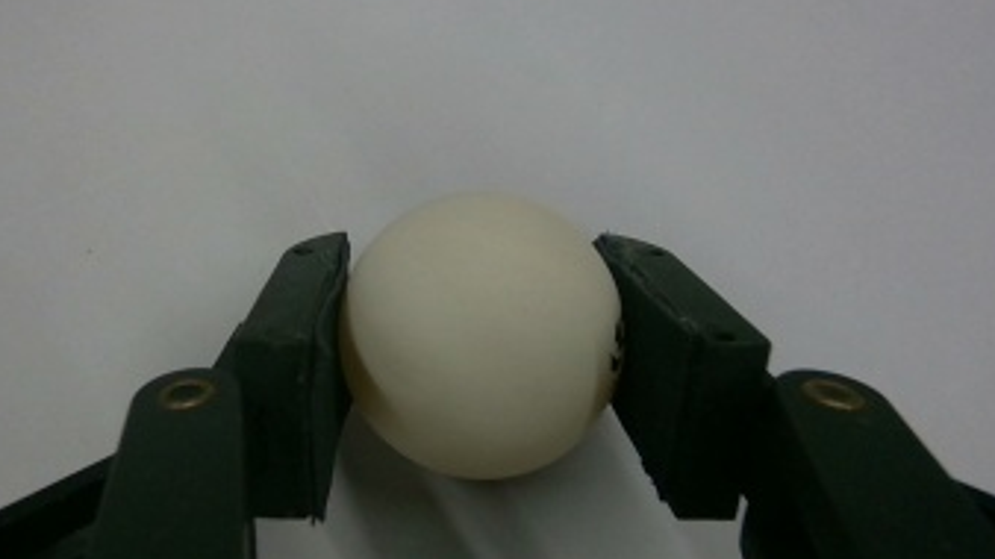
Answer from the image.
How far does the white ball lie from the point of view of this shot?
6.3 centimetres
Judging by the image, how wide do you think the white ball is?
3.0 centimetres
